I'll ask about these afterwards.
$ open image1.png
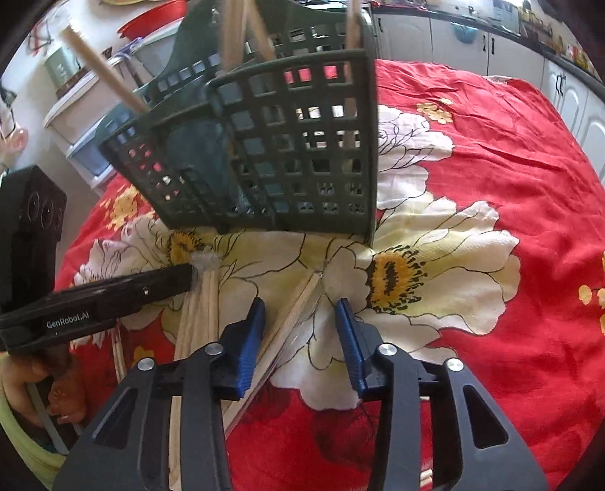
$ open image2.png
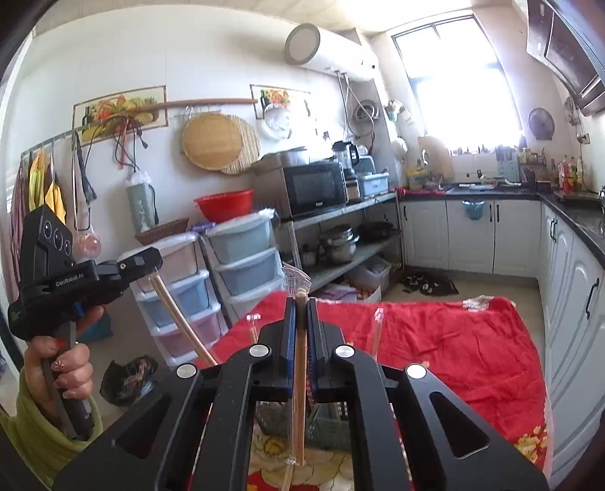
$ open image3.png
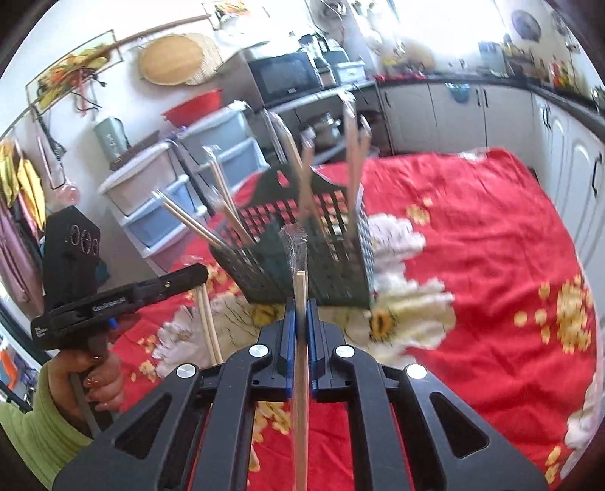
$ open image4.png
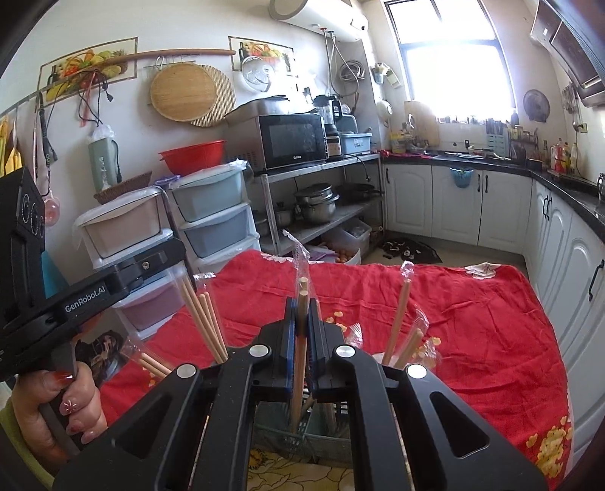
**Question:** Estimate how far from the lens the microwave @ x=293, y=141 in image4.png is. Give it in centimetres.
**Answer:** 103.0 centimeters.

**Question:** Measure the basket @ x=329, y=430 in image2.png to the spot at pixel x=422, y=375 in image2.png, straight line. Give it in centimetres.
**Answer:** 25.5 centimeters.

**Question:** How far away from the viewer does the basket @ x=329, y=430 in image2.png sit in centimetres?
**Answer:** 23.0 centimeters.

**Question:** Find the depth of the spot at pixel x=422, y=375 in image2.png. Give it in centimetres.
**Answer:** 6.2 centimeters.

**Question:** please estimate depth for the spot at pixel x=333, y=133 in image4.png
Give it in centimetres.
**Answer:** 127.4 centimeters.

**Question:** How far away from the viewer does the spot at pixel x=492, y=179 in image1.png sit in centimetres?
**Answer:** 12.4 centimeters.

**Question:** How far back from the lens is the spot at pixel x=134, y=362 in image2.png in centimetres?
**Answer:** 83.1 centimeters.

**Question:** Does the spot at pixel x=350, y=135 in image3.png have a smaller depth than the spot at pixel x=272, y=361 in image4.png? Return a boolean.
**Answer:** False

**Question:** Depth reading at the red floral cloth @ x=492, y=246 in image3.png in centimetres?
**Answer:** 22.4 centimeters.

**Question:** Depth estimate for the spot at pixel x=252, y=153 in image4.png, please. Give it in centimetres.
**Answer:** 99.0 centimeters.

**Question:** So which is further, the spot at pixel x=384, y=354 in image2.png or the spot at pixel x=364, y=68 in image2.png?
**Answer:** The spot at pixel x=364, y=68 in image2.png.

